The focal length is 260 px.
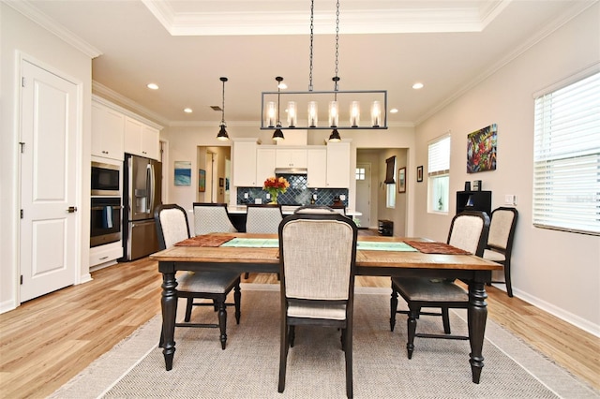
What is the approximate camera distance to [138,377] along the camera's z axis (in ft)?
4.90

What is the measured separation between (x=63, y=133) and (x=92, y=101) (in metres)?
0.88

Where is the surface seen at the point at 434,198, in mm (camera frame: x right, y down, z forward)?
(2643, -28, 5062)

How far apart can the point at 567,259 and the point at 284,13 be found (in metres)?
3.53

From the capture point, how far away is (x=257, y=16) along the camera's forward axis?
2.67 m

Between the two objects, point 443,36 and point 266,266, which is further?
point 443,36

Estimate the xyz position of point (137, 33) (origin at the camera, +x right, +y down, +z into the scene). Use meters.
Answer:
(-1.74, -1.78, 2.76)

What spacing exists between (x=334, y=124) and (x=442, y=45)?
173 centimetres

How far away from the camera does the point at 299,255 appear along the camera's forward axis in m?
1.32

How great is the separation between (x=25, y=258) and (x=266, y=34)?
10.7 feet

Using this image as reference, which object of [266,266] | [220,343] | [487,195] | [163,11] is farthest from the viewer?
[487,195]

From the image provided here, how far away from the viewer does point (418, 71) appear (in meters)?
3.49

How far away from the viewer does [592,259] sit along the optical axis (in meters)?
2.08

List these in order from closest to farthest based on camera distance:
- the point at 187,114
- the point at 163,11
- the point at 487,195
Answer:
1. the point at 163,11
2. the point at 487,195
3. the point at 187,114

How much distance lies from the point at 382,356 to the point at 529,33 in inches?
132

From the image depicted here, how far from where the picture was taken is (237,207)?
4.84m

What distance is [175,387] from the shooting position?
1.43 meters

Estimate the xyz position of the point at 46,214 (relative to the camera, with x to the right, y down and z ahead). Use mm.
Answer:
(-2589, 148, 2631)

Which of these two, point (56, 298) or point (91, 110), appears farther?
point (91, 110)

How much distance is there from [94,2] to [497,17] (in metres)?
3.72

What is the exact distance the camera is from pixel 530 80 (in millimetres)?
2697

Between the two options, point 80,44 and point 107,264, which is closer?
point 80,44

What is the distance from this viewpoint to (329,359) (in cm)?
171
